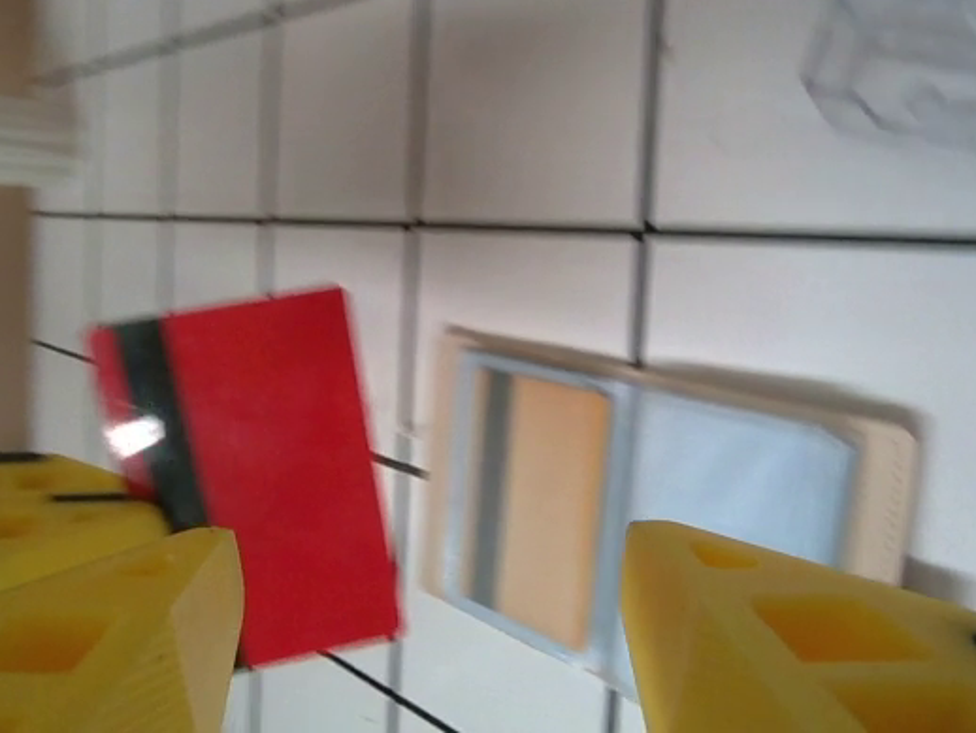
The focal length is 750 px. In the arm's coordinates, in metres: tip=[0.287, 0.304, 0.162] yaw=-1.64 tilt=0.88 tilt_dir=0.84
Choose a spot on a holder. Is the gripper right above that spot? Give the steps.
Holder: at (660, 487)
Spot straight below the gripper: (808, 421)
Error right in the image ≈ -0.040 m
Error up in the image ≈ -0.022 m
Image right, in the arm's axes = (cos(yaw), sin(yaw)) = (cos(-1.64), sin(-1.64)) = (-0.069, -0.998)
Image up, in the arm's axes = (-sin(yaw), cos(yaw)) = (0.998, -0.069)
Move = error right · image right + error up · image up = -0.040 · (-0.069, -0.998) + (-0.022) · (0.998, -0.069) = (-0.019, 0.041) m
New position = tip + move = (0.287, 0.304) + (-0.019, 0.041) = (0.268, 0.345) m
Distance to move = √((-0.019)² + 0.041²) = 0.045 m
Lined up (within 0.02 m)? 0.045 ≥ 0.02, so no
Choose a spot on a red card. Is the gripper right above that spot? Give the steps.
Red card: at (255, 470)
Spot straight below the gripper: (808, 421)
Error right in the image ≈ -0.070 m
Error up in the image ≈ -0.001 m
Image right, in the arm's axes = (cos(yaw), sin(yaw)) = (cos(-1.64), sin(-1.64)) = (-0.069, -0.998)
Image up, in the arm's axes = (-sin(yaw), cos(yaw)) = (0.998, -0.069)
Move = error right · image right + error up · image up = -0.070 · (-0.069, -0.998) + (-0.001) · (0.998, -0.069) = (0.004, 0.070) m
New position = tip + move = (0.287, 0.304) + (0.004, 0.070) = (0.291, 0.374) m
Distance to move = √(0.004² + 0.070²) = 0.070 m
Lined up (within 0.02 m)? 0.070 ≥ 0.02, so no
